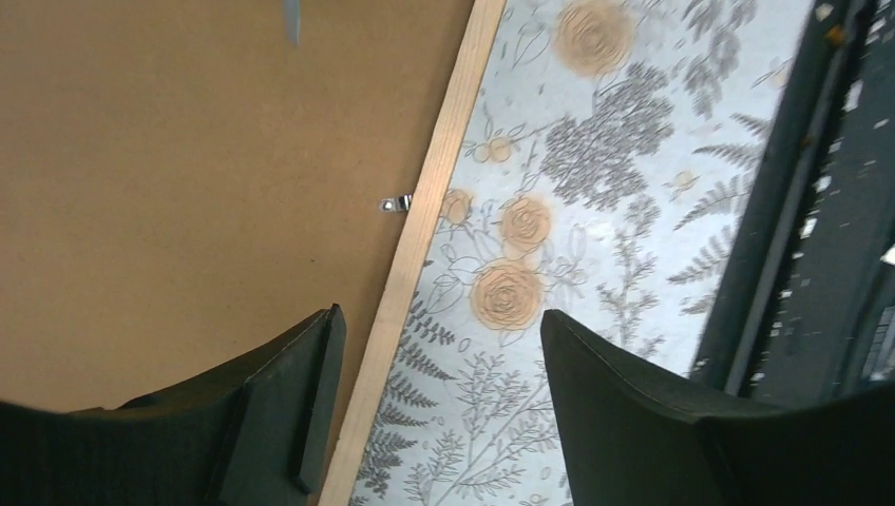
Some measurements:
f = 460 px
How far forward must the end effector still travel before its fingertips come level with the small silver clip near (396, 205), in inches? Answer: 3.5 in more.
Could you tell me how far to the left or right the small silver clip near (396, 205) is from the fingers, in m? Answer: That's 0.026 m left.
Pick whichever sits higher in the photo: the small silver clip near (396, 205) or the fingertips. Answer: The small silver clip near (396, 205) is higher in the photo.
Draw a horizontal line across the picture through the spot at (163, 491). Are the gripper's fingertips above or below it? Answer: In the picture, the gripper's fingertips are above the spot at (163, 491).
